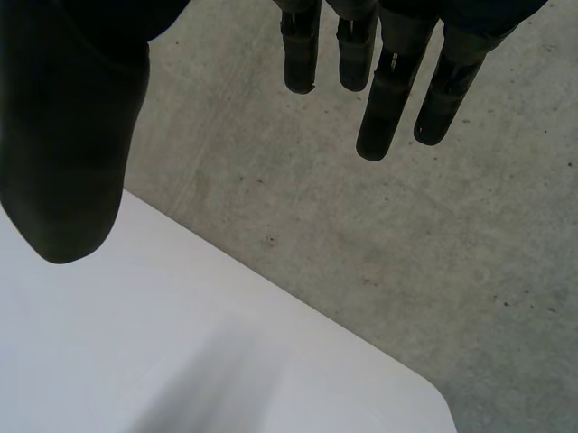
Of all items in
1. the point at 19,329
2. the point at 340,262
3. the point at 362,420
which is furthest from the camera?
the point at 340,262

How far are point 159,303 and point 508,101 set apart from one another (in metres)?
0.64

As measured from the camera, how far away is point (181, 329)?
483mm

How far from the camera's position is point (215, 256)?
70.4 centimetres

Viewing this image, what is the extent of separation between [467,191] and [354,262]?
0.781ft

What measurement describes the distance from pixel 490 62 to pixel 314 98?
11.56 inches

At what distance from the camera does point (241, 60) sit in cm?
66.1

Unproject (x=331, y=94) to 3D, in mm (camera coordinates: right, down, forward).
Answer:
(83, -215, 639)

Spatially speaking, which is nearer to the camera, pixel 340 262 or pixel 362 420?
pixel 362 420

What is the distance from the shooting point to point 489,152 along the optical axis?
1.980ft

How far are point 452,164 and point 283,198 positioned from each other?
0.31 meters

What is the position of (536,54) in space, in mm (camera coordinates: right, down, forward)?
(401, -254, 563)

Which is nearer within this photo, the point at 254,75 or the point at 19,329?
the point at 19,329

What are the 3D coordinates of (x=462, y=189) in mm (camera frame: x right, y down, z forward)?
(312, -42, 625)

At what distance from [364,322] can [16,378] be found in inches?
22.02

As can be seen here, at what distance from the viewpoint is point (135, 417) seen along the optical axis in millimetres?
351

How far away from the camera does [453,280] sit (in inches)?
25.87

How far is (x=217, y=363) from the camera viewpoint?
464mm

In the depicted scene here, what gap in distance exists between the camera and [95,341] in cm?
39.8

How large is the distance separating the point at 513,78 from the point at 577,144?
0.15 m

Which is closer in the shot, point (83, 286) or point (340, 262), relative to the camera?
point (83, 286)

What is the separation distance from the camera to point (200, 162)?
0.71 meters

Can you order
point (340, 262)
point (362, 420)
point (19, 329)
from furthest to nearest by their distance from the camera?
point (340, 262), point (362, 420), point (19, 329)
